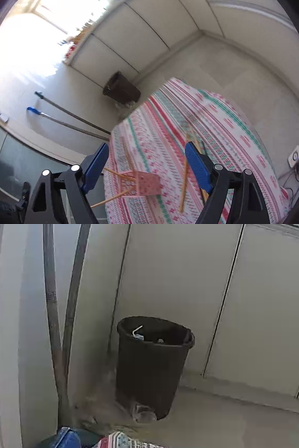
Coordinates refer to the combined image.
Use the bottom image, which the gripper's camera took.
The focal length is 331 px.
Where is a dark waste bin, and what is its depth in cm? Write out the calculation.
Location: (154, 364)
Opposite edges: (117, 353), (180, 376)
Size in pixels = √((180 − 117)² + (376 − 353)²) = 67 px
Physical size ≈ 22.2 cm
Distance = focal length × physical size ÷ size in pixels = 331 × 22.2 ÷ 67 = 109.7 cm
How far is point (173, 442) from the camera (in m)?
1.04
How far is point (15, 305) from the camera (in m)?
0.36
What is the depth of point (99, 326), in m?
1.13
